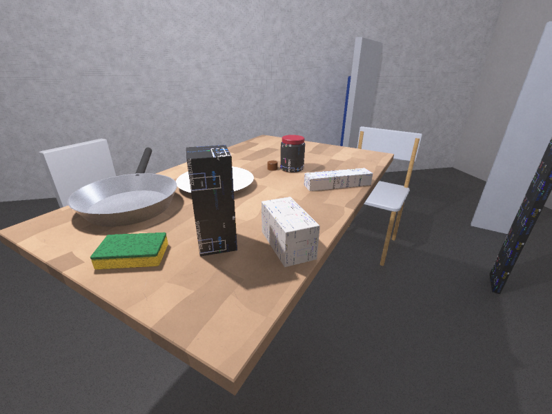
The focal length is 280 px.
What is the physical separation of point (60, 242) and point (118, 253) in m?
0.178

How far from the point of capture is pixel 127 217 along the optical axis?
0.615m

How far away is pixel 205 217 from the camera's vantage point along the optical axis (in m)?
0.503

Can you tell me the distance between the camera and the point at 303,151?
92.9cm

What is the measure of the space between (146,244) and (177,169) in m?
0.494

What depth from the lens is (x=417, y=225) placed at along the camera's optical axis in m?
2.489

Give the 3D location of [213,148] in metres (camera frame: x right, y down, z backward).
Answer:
(-0.111, -0.104, -0.504)

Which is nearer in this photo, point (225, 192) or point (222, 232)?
point (225, 192)

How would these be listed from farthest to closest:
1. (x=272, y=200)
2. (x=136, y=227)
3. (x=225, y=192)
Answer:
(x=136, y=227) → (x=272, y=200) → (x=225, y=192)

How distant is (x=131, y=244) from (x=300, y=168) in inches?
22.91

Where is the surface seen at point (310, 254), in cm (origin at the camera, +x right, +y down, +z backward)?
(6.3, 8.7, -52.0)

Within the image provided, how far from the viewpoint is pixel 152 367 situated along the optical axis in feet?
4.326

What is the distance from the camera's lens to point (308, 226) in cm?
49.4

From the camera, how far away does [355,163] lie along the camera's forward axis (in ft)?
3.402

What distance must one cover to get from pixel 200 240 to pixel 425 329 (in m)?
1.499

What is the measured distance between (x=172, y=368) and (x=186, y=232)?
102.9 centimetres

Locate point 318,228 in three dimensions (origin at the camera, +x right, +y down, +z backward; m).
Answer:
(0.075, 0.038, -0.500)

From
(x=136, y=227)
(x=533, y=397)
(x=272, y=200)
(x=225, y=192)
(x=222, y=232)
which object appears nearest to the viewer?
(x=225, y=192)

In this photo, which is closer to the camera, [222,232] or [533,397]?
[222,232]

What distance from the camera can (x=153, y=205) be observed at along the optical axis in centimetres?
63.5

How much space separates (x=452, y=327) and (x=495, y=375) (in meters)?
0.269

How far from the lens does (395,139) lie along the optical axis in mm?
1998

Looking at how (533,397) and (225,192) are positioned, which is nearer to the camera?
(225,192)
